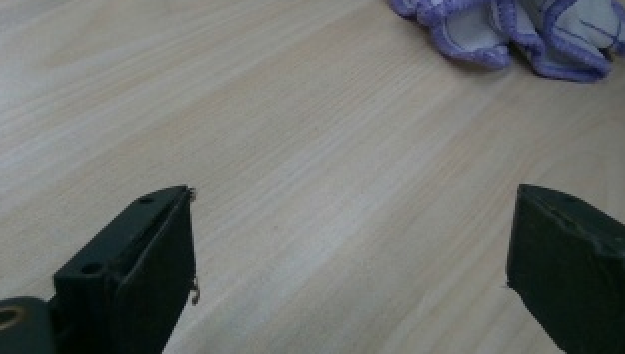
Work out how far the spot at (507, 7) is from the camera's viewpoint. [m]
About 0.188 m.
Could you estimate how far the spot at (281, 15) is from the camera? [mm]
208 mm, roughly.
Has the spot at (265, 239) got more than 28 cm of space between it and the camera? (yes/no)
No.
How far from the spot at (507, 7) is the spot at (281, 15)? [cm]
10.2 cm
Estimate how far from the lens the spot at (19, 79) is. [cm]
I'd say 16.6 cm.
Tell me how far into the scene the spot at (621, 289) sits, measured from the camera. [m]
0.064 m from the camera.
